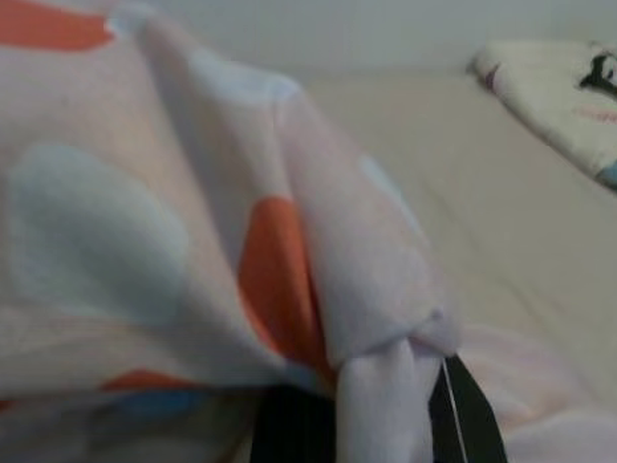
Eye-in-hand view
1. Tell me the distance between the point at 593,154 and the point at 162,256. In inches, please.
37.2 in
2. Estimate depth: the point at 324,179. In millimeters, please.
72 mm
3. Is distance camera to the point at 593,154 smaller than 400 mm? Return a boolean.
False
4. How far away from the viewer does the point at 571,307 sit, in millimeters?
634 mm
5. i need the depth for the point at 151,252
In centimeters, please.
6.7 cm
